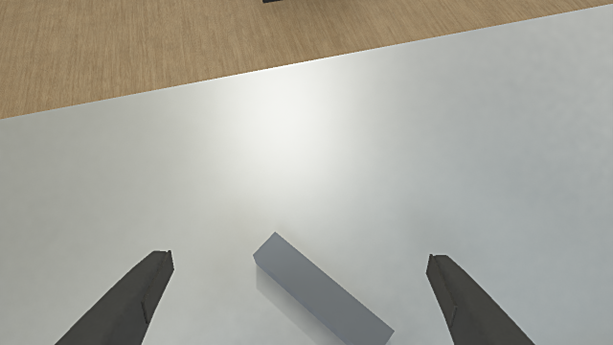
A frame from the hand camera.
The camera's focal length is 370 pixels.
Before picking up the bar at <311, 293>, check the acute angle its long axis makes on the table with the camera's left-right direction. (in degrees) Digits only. 41
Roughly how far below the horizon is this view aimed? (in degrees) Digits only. 59
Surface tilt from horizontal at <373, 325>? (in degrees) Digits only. 0
